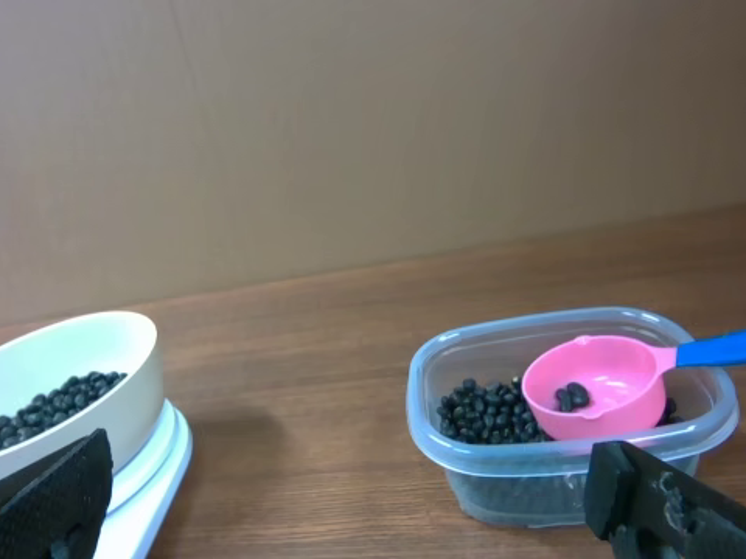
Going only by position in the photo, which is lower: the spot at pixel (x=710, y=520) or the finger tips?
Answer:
The spot at pixel (x=710, y=520)
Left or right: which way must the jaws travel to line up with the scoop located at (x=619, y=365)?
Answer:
Right
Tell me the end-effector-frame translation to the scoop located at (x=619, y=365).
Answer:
15.6 cm to the right, 10.1 cm down, 18.2 cm forward
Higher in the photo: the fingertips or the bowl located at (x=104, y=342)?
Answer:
The bowl located at (x=104, y=342)
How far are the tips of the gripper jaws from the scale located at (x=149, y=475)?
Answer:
Approx. 28.9 cm
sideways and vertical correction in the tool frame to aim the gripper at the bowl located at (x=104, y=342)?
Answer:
20.8 cm to the left, 14.6 cm down
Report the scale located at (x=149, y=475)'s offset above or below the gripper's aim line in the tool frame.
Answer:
18.5 cm down
